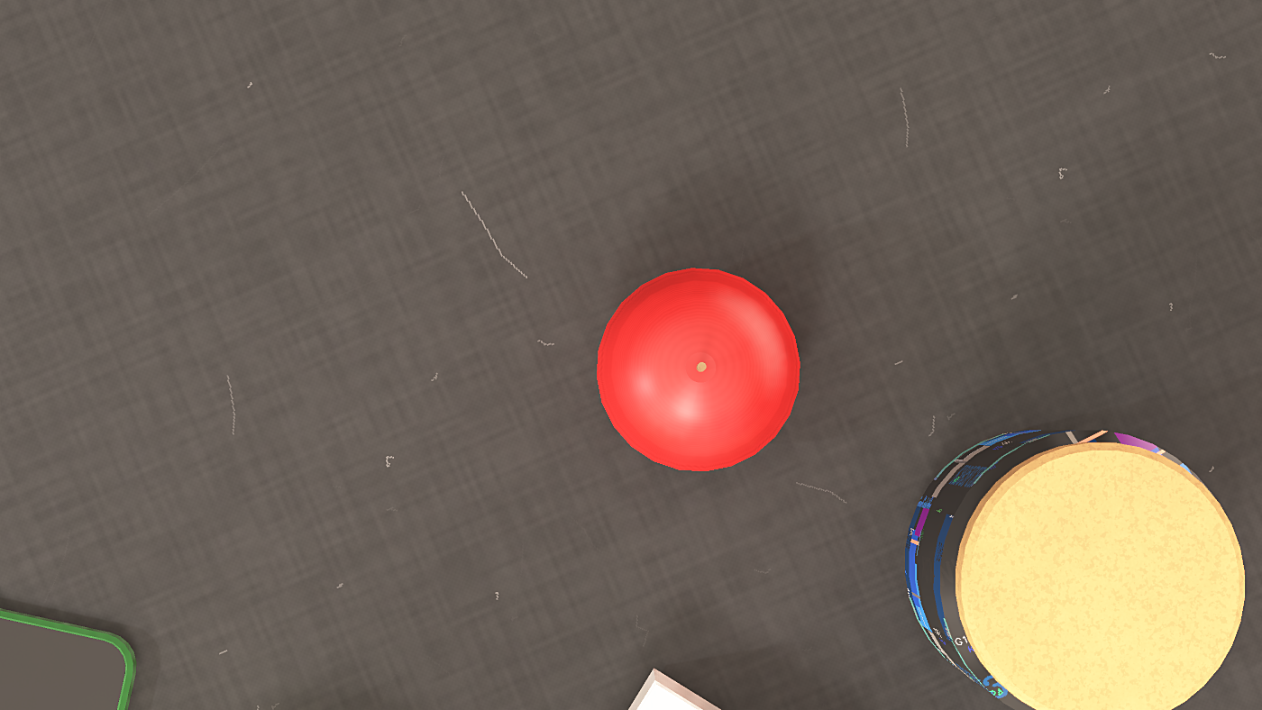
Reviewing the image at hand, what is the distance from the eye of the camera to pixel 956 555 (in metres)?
0.644

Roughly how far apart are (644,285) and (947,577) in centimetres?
12.9

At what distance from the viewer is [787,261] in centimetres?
73.9

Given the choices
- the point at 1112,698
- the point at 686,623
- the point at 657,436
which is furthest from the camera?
the point at 686,623

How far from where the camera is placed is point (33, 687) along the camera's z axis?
2.386 ft

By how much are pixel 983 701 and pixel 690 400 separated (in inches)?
5.52

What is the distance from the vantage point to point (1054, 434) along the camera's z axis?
2.127 feet

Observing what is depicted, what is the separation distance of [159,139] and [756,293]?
0.193m

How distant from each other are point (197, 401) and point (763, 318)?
0.179 m

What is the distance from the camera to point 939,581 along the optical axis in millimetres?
648

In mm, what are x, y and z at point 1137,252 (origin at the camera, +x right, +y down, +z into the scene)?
(156, -32, 740)

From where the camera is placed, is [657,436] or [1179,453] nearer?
[657,436]

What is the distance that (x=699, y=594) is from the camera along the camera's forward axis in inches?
28.99

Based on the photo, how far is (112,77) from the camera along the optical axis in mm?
741

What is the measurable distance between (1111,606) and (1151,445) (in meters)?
0.049

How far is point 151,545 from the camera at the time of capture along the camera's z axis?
737mm

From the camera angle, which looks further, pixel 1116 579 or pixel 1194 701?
pixel 1194 701

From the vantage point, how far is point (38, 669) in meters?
0.727

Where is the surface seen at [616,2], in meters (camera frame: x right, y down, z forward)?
(-0.005, -0.109, 0.742)

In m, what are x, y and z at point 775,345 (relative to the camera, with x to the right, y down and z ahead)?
(0.042, -0.003, 0.692)

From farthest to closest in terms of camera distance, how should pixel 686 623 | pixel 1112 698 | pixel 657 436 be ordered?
1. pixel 686 623
2. pixel 657 436
3. pixel 1112 698
